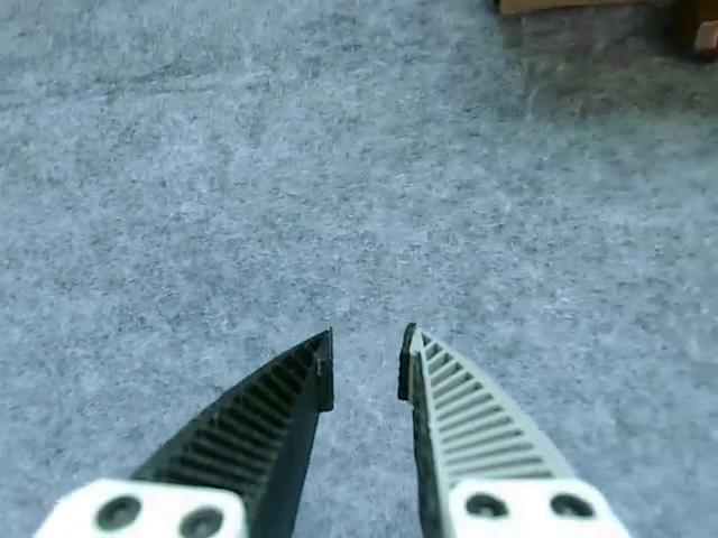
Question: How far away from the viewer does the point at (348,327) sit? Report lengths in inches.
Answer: It's roughly 6.8 inches from the lens.

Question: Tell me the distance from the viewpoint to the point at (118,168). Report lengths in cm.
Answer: Looks like 19.4 centimetres.

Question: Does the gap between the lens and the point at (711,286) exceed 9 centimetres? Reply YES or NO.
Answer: YES

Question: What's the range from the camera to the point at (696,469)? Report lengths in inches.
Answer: 6.0 inches.

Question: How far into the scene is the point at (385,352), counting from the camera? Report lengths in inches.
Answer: Depth: 6.7 inches.

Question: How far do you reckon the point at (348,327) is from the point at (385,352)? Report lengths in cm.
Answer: It's about 1.5 centimetres.

